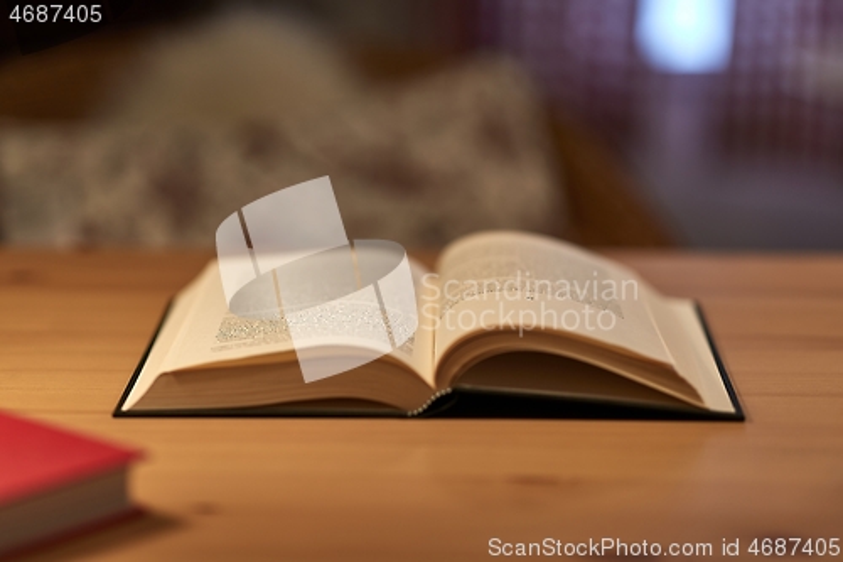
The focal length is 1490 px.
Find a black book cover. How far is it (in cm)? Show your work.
Pixel: (462, 400)
Endpoints: (118, 405), (735, 400)
Apparent size = √((735 - 118)² + (405 - 400)²) = 617 px
Actual size ≈ 29.3 cm
Depth = focal length × actual size / apparent size = 1490 × 29.3 / 617 = 70.8 cm
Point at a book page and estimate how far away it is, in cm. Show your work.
Pixel: (263, 335)
Endpoints: (159, 335), (432, 335)
Apparent size = 432 - 159 = 273 px
Actual size ≈ 13.3 cm
Depth = focal length × actual size / apparent size = 1490 × 13.3 / 273 = 72.6 cm
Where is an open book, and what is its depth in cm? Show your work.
Pixel: (454, 348)
Endpoints: (135, 373), (707, 333)
Apparent size = √((707 - 135)² + (373 - 333)²) = 573 px
Actual size ≈ 27.3 cm
Depth = focal length × actual size / apparent size = 1490 × 27.3 / 573 = 71.0 cm
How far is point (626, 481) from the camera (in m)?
0.642
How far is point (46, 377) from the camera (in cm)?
75.2
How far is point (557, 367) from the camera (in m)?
0.719
